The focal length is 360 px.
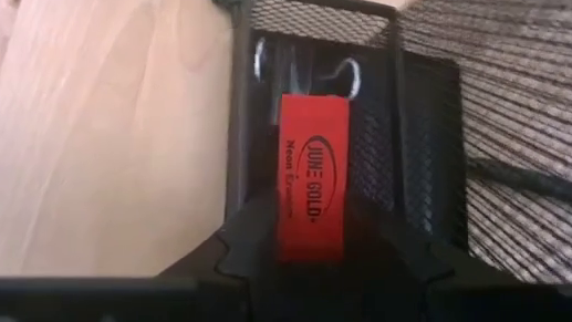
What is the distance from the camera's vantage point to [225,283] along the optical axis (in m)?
0.057

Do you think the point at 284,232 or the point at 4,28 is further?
the point at 4,28

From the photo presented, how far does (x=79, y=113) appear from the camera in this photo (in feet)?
0.408

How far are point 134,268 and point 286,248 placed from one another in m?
0.062

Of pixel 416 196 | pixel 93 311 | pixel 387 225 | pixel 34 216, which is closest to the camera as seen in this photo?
pixel 93 311

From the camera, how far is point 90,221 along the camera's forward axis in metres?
0.121

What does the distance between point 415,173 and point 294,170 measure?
0.227 ft

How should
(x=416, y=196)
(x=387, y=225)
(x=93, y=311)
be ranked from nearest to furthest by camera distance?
(x=93, y=311) < (x=387, y=225) < (x=416, y=196)

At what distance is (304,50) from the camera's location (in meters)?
0.134

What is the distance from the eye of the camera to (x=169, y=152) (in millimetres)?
131

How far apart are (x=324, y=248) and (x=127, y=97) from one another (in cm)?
8.9

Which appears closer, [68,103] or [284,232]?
[284,232]

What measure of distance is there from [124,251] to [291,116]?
0.251ft

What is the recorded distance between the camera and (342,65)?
139 mm

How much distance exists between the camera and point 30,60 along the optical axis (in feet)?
0.400

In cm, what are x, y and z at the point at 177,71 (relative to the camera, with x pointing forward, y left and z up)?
(13.5, 4.1, 3.4)

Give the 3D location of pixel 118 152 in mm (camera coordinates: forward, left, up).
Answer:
(126, 59, 3)

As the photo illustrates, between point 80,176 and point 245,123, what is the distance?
0.196ft

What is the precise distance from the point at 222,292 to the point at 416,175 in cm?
11.0

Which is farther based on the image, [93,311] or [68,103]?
[68,103]

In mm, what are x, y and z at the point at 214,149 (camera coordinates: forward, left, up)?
(135, 27, 4)

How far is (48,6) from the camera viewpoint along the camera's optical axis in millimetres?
125

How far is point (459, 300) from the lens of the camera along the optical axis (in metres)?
0.053
